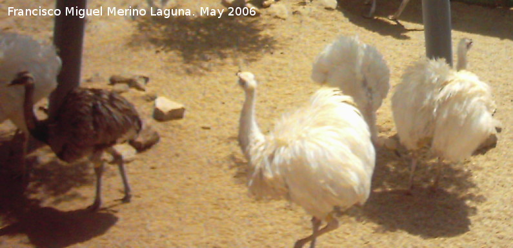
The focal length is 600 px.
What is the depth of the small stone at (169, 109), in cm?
685.2
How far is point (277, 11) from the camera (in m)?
10.219
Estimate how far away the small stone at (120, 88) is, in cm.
730.9
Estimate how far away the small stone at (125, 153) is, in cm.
621.1
